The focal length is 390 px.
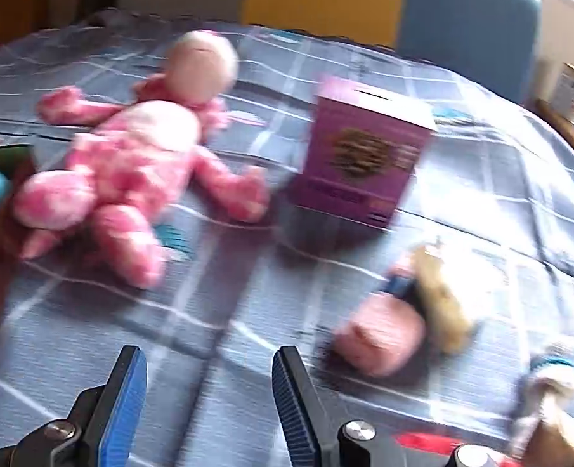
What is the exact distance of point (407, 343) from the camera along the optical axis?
0.244 meters

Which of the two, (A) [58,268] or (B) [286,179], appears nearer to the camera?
(A) [58,268]

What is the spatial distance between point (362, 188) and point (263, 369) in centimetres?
19.2

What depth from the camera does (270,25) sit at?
2.816 feet

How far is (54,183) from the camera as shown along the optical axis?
21.4 centimetres

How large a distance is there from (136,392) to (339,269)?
245mm

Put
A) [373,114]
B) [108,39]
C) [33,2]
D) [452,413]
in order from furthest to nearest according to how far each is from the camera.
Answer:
[33,2]
[108,39]
[373,114]
[452,413]

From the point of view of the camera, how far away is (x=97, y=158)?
0.254 metres

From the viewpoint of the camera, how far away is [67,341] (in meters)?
0.217

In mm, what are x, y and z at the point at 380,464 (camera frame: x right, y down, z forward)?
(20, 44, 65)

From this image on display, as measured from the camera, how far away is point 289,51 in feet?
2.273

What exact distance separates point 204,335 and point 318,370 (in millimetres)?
80

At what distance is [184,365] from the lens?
0.230m

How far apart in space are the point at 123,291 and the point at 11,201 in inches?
4.38

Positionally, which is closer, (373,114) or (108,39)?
(373,114)

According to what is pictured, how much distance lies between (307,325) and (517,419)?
0.191 m

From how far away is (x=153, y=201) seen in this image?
0.274 m

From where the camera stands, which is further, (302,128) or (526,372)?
(302,128)

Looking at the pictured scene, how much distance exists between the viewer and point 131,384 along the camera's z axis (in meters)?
0.095

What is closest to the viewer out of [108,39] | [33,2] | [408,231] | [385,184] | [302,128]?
[385,184]

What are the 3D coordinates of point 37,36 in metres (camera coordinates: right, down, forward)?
(-0.598, -0.518, 0.744)

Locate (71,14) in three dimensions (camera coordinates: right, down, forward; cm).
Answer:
(-76.9, -85.7, 114.5)

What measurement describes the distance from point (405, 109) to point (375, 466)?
306 millimetres
